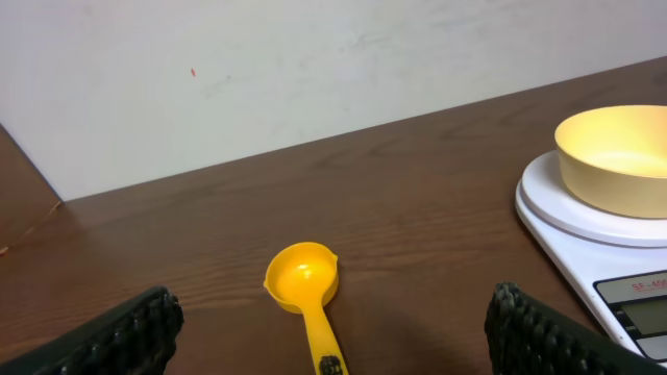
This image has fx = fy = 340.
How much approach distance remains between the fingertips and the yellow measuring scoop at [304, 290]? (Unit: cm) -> The yellow measuring scoop at [304, 290]: 16.7 cm.
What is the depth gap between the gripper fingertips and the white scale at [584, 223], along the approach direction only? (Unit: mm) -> Approx. 153 mm.
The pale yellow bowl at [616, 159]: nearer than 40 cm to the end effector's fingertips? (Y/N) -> Y
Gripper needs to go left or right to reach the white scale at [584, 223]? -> Right, judging by the image.
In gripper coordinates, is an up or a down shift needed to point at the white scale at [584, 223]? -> In the gripper's own frame, pointing straight at the white scale at [584, 223] requires the gripper to move down.
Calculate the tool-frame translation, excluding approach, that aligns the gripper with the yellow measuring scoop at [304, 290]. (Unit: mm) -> The sideways and vertical offset from the gripper's axis to the yellow measuring scoop at [304, 290] is 29 mm left and 150 mm down.
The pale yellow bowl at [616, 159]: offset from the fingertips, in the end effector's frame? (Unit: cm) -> In the end effector's own frame, reaching the pale yellow bowl at [616, 159] takes a move of 25.2 cm right, 3.8 cm down and 21.1 cm forward.
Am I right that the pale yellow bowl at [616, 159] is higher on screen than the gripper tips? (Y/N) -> Y.
